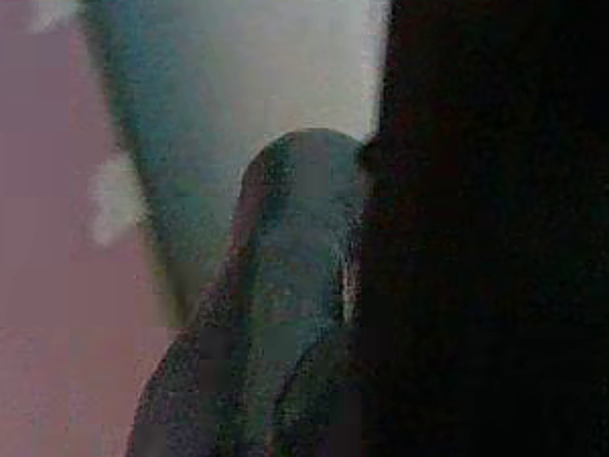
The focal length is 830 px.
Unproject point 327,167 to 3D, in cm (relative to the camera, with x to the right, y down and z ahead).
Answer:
(0.2, -0.7, 8.8)

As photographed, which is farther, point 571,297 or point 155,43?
point 155,43

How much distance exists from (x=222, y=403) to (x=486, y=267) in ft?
0.079

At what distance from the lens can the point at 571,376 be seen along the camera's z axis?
0.175ft

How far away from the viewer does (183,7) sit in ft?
1.419

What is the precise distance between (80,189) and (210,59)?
11.3cm

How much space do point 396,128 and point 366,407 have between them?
0.066 feet

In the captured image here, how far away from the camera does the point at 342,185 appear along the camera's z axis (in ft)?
0.279

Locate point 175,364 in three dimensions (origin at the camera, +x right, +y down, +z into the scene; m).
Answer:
(-0.011, 0.011, 0.071)

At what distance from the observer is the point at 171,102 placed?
47.8 cm

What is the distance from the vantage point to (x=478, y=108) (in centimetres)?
4.9

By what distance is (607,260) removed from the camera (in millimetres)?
51

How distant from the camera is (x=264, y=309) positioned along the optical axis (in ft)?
0.228

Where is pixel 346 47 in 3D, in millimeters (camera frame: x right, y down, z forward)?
(20, -87, 393)

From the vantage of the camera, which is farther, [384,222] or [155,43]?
[155,43]

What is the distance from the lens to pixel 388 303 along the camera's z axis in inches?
2.21

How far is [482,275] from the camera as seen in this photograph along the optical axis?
52mm

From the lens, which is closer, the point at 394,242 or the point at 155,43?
the point at 394,242
